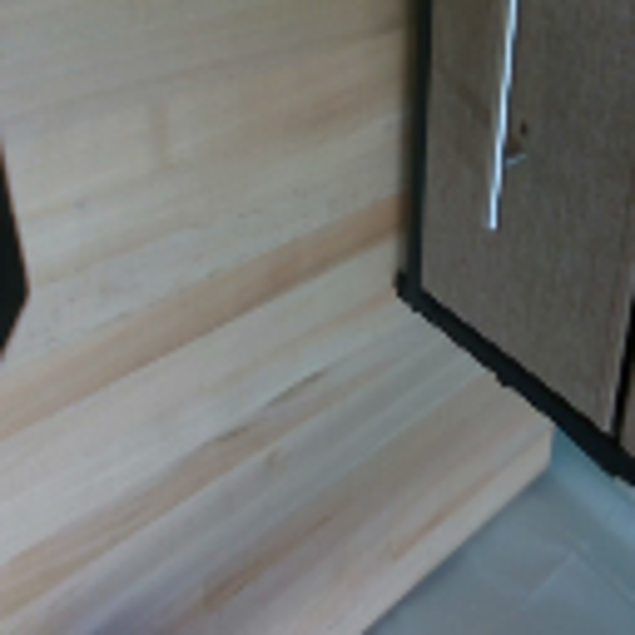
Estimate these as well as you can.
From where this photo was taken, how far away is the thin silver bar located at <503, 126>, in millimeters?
Estimated at 461 millimeters.
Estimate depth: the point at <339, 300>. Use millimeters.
The depth is 569 millimeters.
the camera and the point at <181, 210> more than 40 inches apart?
no
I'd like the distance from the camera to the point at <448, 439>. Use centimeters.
About 73.5 centimeters.
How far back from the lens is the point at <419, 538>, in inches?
The point at <419, 538> sits about 29.7 inches away.
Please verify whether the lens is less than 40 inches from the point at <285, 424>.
yes
